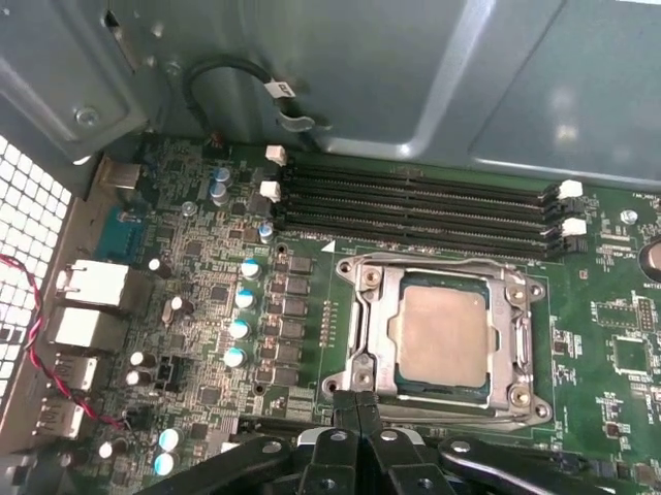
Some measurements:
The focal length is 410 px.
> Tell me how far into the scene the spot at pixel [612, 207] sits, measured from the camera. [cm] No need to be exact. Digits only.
22
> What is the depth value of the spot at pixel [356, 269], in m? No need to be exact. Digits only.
0.20
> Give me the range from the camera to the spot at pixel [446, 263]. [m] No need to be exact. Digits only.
0.20
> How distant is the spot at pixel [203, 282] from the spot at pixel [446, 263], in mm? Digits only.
117
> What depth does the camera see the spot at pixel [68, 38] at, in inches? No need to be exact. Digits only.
5
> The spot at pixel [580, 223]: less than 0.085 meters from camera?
Nope.
